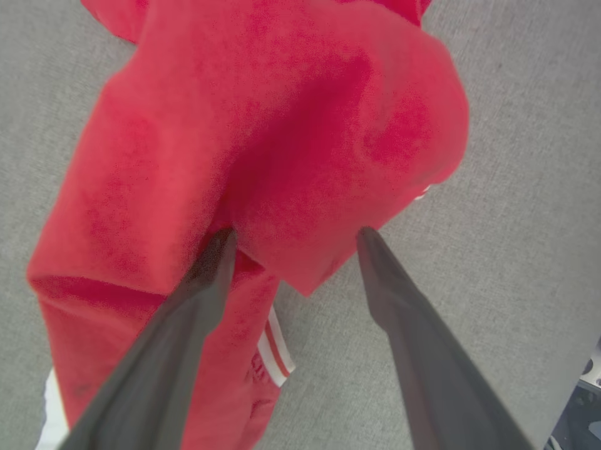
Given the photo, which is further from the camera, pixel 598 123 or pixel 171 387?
pixel 598 123

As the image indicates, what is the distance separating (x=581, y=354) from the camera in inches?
6.98

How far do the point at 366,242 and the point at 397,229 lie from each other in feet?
0.252

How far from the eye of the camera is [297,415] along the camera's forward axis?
0.172 m

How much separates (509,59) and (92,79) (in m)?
0.235

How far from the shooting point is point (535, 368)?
0.176 m

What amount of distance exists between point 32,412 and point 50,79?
7.99 inches

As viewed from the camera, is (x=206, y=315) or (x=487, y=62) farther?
(x=487, y=62)

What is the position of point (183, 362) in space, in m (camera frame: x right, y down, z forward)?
(-0.025, 0.030, 0.067)

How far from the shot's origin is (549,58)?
0.159 m

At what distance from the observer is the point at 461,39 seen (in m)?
0.157

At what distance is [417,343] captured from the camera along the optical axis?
6.7 cm

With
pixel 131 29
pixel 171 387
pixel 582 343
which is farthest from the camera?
pixel 582 343

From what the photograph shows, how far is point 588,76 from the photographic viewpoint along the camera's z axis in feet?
0.528

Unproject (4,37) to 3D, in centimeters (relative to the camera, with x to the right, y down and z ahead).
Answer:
(-18.8, -11.9, 18.2)

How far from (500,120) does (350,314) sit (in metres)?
0.135

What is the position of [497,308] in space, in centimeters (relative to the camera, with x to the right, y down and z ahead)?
(11.2, 4.8, 17.0)

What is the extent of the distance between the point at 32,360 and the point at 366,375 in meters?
0.198

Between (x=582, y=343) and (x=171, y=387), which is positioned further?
(x=582, y=343)

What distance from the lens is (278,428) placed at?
0.172m

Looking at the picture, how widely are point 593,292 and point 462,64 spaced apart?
0.515 ft

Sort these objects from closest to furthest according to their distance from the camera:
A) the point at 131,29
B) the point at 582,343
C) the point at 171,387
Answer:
the point at 171,387 → the point at 131,29 → the point at 582,343

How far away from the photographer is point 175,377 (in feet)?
0.209
